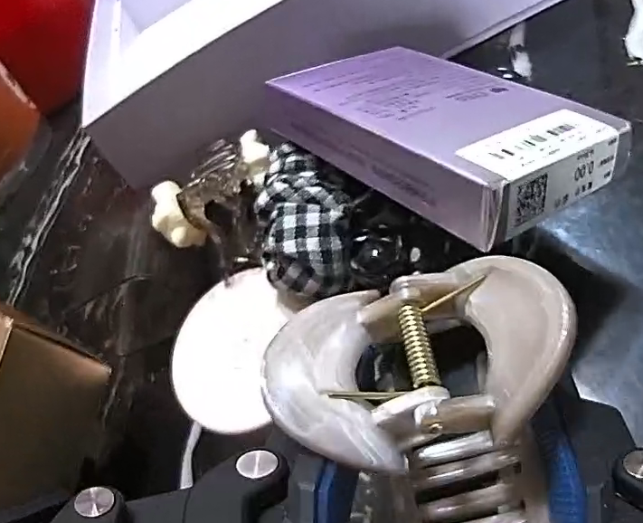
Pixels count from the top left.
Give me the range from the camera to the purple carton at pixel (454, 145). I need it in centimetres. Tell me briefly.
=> It's roughly 10.8cm from the lens.
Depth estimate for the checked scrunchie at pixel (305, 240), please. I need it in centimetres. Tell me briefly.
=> It's roughly 13.7cm from the lens.
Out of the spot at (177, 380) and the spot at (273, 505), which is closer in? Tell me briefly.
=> the spot at (273, 505)
